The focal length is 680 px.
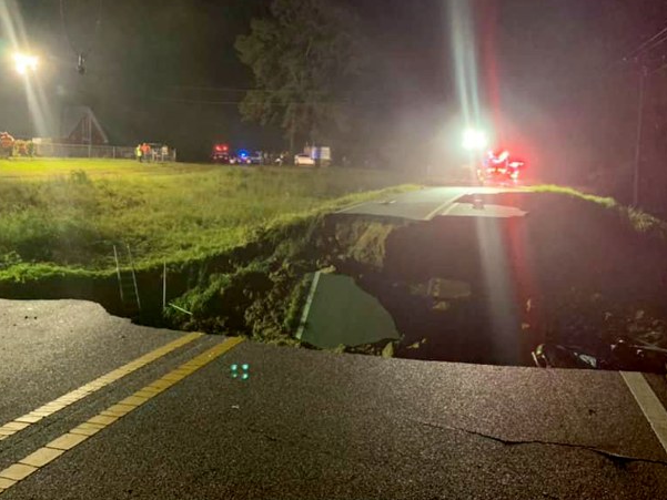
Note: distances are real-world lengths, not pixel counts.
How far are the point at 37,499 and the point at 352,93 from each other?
184 ft

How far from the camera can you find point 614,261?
11.4m

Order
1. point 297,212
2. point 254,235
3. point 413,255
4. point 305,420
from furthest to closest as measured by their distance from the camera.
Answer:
point 297,212 > point 254,235 > point 413,255 > point 305,420

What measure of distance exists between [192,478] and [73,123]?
64.6 m

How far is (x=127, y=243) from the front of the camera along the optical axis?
51.0ft

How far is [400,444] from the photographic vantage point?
433 cm

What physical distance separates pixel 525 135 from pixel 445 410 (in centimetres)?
4570

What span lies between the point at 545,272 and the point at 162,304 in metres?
5.68

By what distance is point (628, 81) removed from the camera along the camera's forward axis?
37.4 m

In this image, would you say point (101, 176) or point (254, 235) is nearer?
point (254, 235)

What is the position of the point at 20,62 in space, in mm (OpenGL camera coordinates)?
(-14735, 8835, -32394)

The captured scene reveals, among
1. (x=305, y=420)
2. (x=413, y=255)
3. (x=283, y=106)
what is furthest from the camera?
(x=283, y=106)

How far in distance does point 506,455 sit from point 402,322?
4.18 metres

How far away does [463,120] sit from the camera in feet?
161

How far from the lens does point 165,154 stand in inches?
2191

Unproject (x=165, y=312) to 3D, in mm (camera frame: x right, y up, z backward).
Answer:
(-2161, -802, -8821)

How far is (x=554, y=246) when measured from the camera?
460 inches

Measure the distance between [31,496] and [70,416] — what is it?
3.97ft

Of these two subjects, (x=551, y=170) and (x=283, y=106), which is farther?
(x=283, y=106)

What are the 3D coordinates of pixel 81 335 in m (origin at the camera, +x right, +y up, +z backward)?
(-2.65, -0.90, -7.21)

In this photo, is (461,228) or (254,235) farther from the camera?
(254,235)

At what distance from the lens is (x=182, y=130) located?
73670mm

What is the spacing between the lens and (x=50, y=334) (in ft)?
23.8
